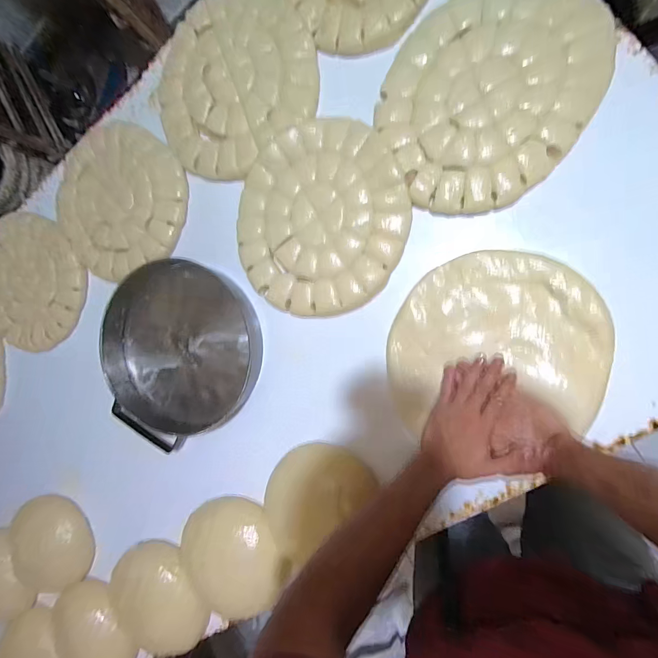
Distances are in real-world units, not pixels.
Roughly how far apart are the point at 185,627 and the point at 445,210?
2.956ft

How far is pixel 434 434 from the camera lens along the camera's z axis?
0.492m

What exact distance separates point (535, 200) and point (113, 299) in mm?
737

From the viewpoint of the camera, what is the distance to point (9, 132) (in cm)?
120.1

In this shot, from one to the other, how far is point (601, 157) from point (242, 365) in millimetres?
623

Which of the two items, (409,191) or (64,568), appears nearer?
(409,191)

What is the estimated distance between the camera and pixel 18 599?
831mm

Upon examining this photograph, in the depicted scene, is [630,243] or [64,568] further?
[64,568]

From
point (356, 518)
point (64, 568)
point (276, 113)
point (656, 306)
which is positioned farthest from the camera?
point (64, 568)

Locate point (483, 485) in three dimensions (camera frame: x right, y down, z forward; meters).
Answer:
(0.240, 0.243, 0.526)

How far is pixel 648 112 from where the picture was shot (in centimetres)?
44.5

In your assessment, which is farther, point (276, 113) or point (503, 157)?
point (276, 113)

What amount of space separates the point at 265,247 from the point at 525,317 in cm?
42.1

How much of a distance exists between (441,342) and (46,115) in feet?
5.917

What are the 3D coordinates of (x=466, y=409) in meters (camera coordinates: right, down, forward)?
(0.196, 0.114, 0.483)

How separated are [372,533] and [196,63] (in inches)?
30.27

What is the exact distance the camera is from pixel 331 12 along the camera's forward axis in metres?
0.534

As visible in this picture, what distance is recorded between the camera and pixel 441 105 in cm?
49.8

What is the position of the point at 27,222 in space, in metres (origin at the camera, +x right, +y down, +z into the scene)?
(-0.642, -0.227, 0.719)

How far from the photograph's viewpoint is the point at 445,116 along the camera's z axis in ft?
1.629

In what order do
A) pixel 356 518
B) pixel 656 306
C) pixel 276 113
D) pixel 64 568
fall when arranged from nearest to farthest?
pixel 356 518
pixel 656 306
pixel 276 113
pixel 64 568

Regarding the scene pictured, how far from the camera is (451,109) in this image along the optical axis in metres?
0.495

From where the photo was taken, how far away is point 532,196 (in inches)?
19.02
